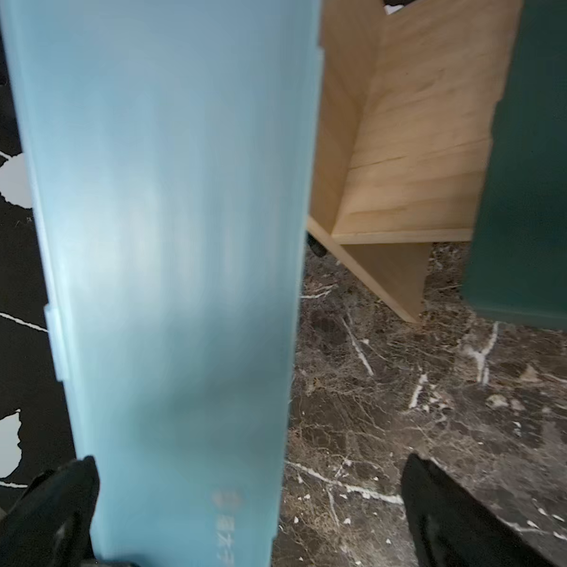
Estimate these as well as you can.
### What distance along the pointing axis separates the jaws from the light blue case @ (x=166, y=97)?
1.7 cm.

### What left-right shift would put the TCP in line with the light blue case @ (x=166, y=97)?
Left by 1.8 cm.

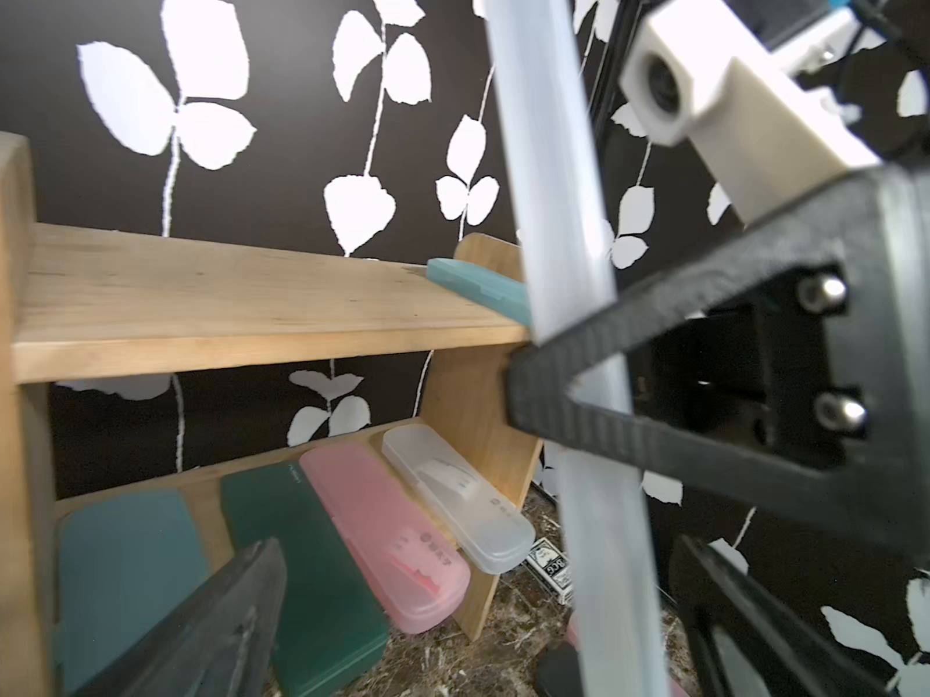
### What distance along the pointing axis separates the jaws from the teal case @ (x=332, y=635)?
8.6 cm.

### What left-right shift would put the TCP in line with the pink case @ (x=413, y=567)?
Left by 5.8 cm.

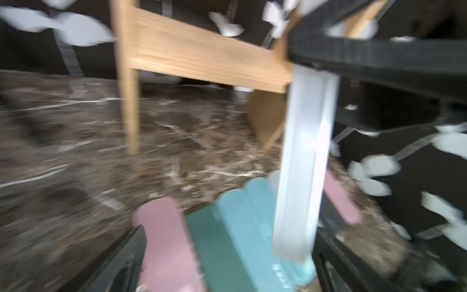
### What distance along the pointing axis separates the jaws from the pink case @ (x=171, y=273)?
8.8 cm.

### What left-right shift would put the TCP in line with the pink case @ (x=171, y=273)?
Left by 9.6 cm.

